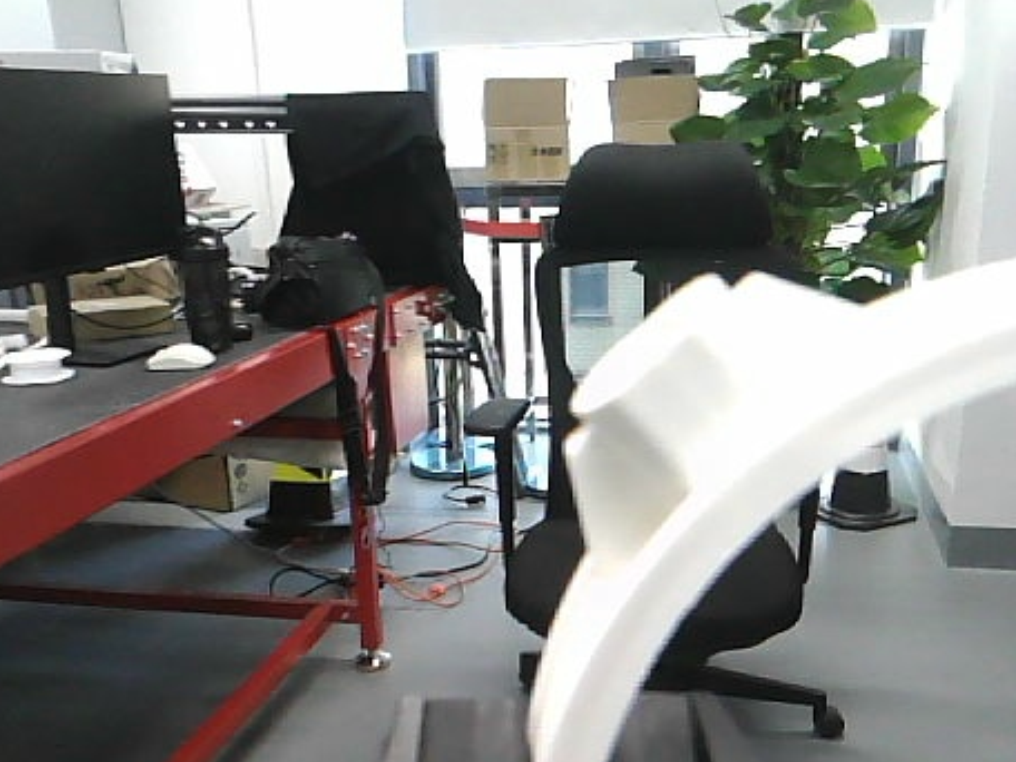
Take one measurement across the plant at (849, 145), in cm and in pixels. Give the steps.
Real size ≈ 68.5 cm
Opposite edges: (748, 44), (933, 229)
Size in the image = √((933 - 748)² + (229 - 44)²) = 262 px
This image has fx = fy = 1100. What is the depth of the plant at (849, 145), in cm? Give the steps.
Distance = focal length · real size / size in the image = 1100 · 68.5 / 262 = 287.6 cm
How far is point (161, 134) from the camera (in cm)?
196.7
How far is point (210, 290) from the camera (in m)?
1.837
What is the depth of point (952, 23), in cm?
291.1
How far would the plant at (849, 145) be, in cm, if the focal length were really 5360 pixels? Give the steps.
Distance = focal length · real size / size in the image = 5360 · 68.5 / 262 = 1401.4 cm
